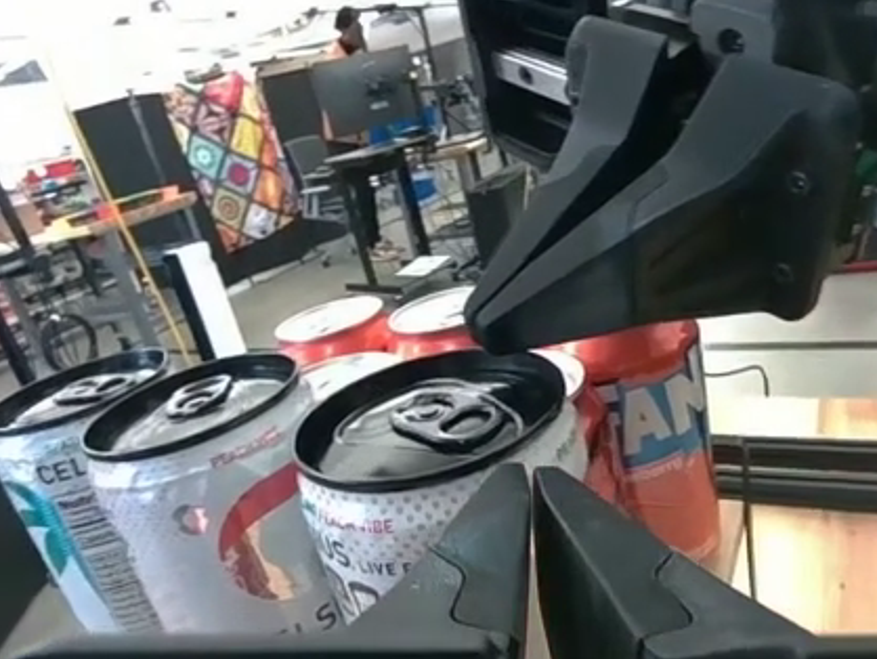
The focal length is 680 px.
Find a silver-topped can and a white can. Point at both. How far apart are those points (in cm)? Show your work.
Silver-topped can: at (30, 429), depth ≈ 17.9 cm
White can: at (458, 412), depth ≈ 13.3 cm
Offset across the image ≈ 11.4 cm
Depth offset = 17.9 - 13.3 = 4.6 cm
Total distance = sqrt(offset across the image^2 + depth offset^2) = sqrt(11.4^2 + 4.6^2) = 12.3 cm
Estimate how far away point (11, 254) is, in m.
2.831
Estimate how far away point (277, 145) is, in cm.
536.3
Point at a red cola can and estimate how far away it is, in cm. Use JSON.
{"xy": [426, 326], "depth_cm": 29.0}
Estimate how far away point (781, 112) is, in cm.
13.0
